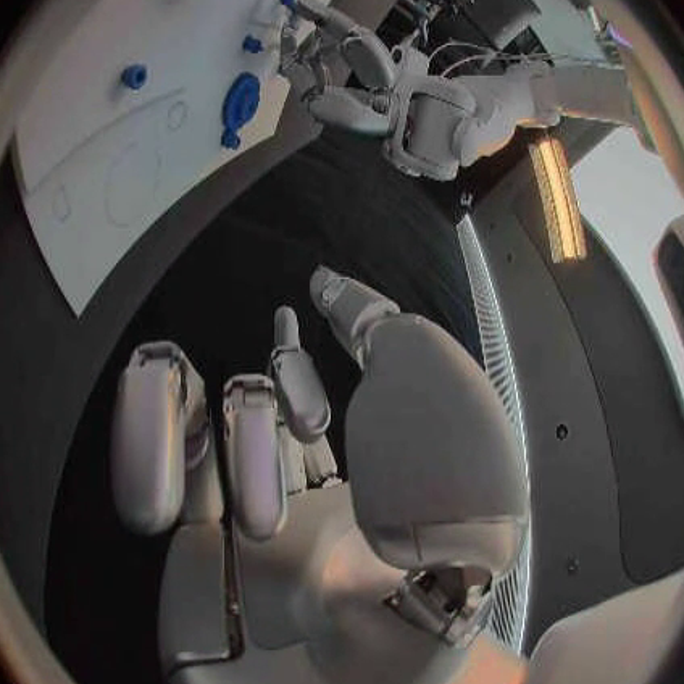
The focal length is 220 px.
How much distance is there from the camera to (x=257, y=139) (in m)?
0.300

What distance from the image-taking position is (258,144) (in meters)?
0.325

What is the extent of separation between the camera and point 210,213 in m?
0.306

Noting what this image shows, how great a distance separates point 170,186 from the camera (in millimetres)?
172

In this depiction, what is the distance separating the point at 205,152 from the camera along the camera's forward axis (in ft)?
0.650

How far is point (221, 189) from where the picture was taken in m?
0.300

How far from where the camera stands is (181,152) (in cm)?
16.0

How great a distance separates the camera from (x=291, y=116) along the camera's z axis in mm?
374

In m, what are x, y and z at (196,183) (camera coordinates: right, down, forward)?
(-0.184, -0.164, 0.214)

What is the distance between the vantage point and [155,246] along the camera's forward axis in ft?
0.662
